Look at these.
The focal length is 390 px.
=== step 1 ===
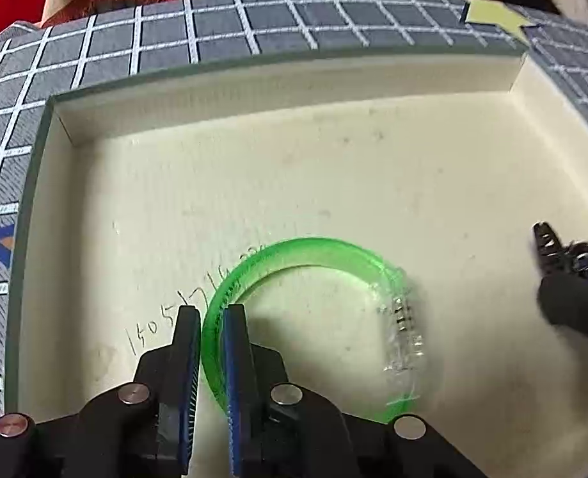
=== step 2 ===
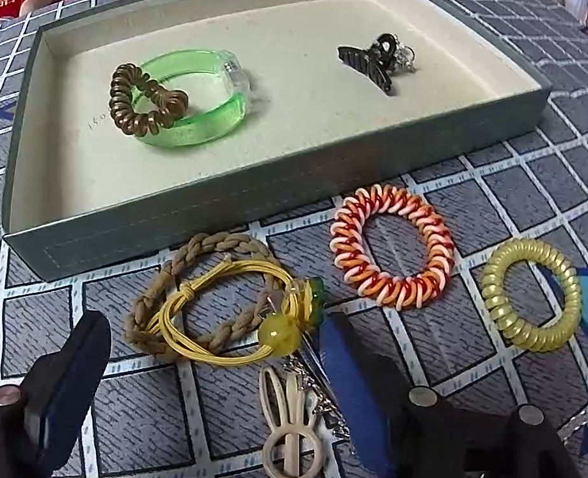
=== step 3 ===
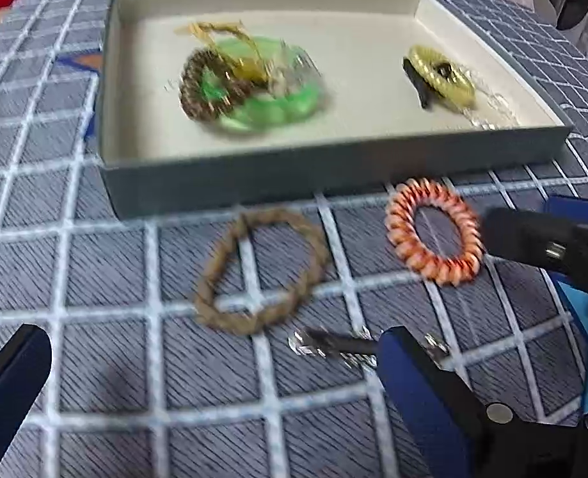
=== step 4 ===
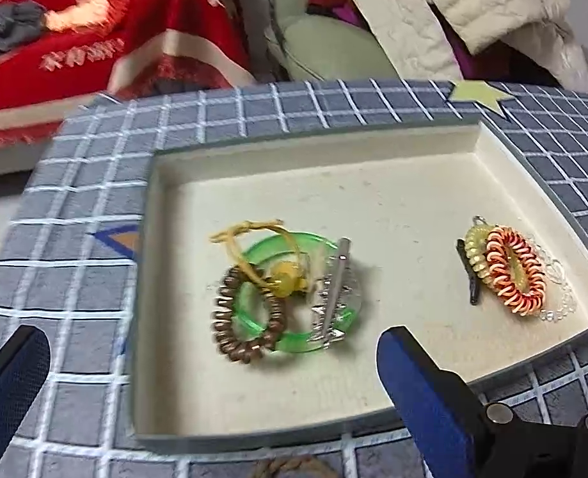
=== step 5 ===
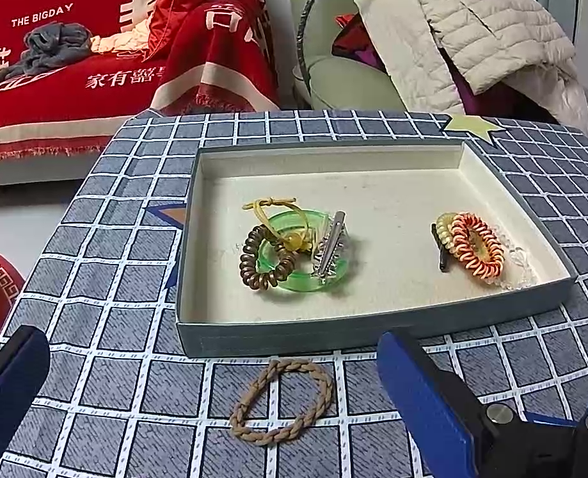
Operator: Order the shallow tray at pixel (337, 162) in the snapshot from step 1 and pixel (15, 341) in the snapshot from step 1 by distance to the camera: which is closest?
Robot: pixel (15, 341) in the snapshot from step 1
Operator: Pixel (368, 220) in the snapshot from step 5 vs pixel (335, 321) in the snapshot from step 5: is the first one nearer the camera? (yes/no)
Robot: no
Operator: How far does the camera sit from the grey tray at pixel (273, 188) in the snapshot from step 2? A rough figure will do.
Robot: 0.15 m
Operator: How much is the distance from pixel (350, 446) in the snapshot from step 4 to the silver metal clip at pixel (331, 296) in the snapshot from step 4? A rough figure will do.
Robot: 0.08 m
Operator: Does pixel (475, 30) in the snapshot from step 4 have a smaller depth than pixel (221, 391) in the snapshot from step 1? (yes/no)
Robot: no
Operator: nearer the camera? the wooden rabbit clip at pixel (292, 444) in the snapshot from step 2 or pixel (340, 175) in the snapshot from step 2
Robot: the wooden rabbit clip at pixel (292, 444) in the snapshot from step 2
